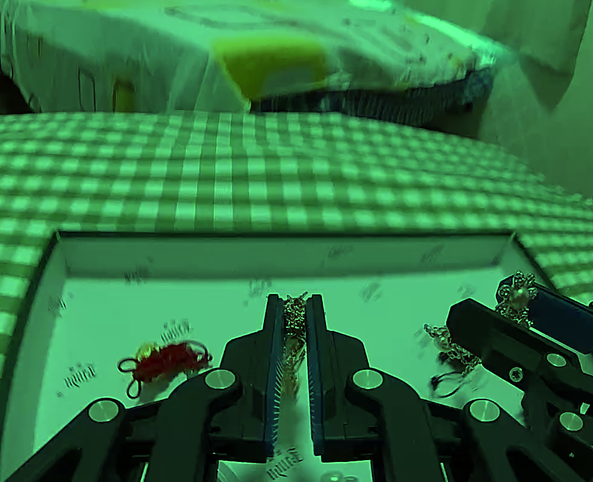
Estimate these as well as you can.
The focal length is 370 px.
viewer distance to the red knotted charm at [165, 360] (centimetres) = 17.0
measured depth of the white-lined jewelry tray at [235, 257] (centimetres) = 22.2
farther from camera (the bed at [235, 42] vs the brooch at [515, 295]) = bed
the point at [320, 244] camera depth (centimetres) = 23.1
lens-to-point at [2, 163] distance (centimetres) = 27.2
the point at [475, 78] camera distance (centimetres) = 124.7
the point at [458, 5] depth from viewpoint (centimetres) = 125.6
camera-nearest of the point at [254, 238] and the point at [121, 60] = point at [254, 238]
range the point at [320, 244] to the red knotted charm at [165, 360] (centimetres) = 11.5
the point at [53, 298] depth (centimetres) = 17.9
